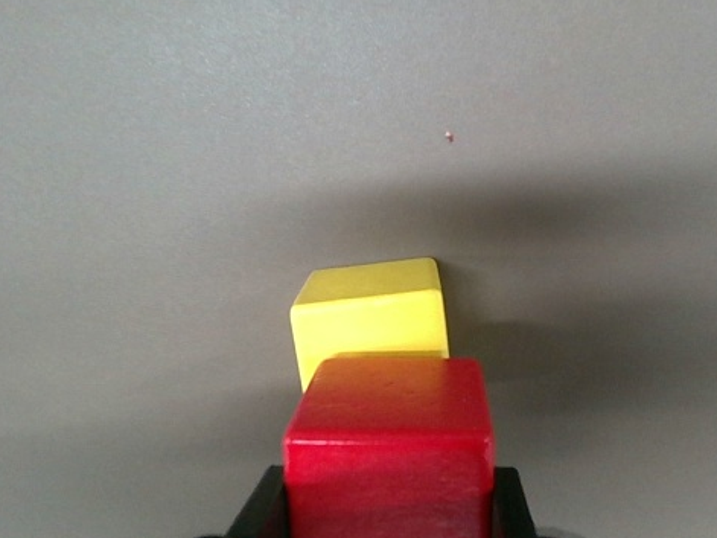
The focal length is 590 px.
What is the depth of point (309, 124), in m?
0.218
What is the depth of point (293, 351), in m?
0.241
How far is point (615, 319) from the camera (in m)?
0.244
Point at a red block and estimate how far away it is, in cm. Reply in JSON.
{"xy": [390, 474], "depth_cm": 14.0}
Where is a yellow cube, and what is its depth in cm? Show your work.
Position in the image: (370, 305)
Endpoints: (293, 333), (445, 308)
Span in the image = sqrt((445 - 293)^2 + (333 - 308)^2) = 154 px
Actual span ≈ 5.0 cm
Depth = focal length * actual span / span in the image = 590 * 5.0 / 154 = 19.2 cm
